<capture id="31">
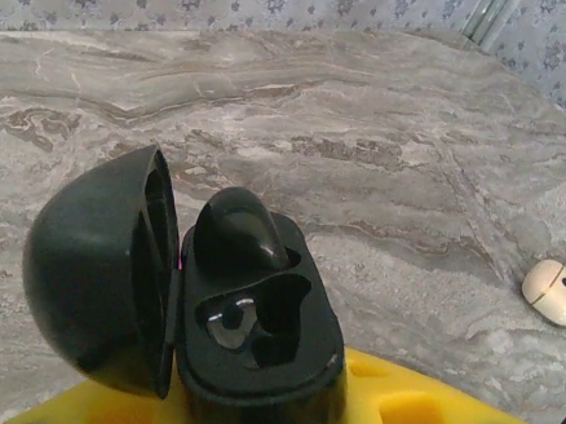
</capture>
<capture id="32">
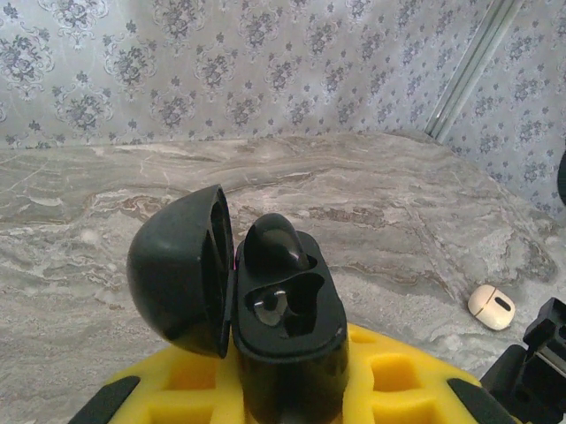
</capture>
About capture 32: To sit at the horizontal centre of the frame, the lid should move right.
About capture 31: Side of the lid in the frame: left.
